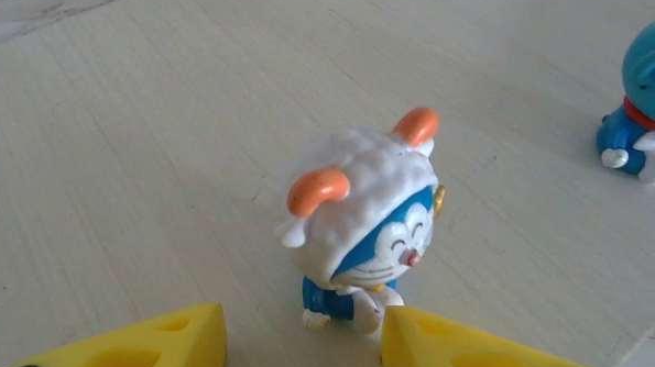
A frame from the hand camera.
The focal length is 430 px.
Measured from the fingertips, the white toy is 4.0 centimetres away.
